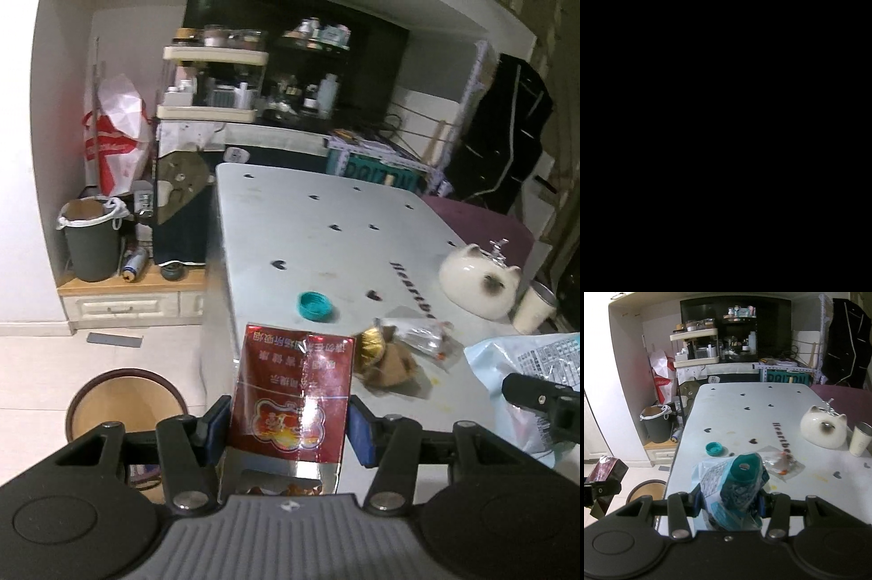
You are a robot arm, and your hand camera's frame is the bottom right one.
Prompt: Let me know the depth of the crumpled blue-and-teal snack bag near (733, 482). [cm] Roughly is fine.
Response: 10

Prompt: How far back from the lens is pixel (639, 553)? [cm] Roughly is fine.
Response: 4

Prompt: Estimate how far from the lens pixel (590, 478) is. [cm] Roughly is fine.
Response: 15

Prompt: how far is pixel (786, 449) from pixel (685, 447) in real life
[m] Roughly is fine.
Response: 0.31

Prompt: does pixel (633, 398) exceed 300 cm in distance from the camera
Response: no

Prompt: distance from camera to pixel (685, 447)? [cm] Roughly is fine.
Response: 51

